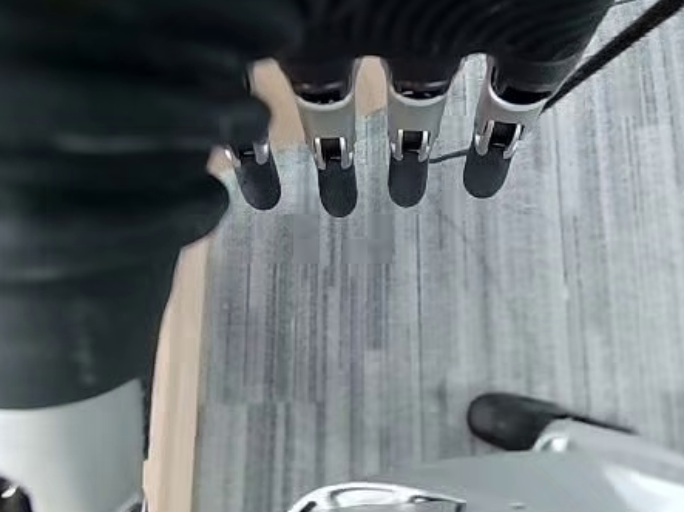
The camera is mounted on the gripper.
Query: Tell which is farther away: the spot at x=96, y=34 or the spot at x=130, y=466.
Result: spot at x=130, y=466
Query: Give me the range from the camera to the spot at x=382, y=398. Report lengths in centimeters.
Result: 63.0
Query: Say the depth of the spot at x=54, y=389. Report lengths in centimeters.
Result: 6.1
Query: Quick sanity check: the spot at x=453, y=344 more than 100 centimeters out from the camera? Reply YES or NO.
Result: NO
Query: camera to the spot at x=255, y=224 distance pls
Report lengths in centimeters.
Result: 77.5
Query: In three-dimensional space, how far apart are the spot at x=453, y=344 and the spot at x=244, y=253, in centimeters?
Result: 34.8
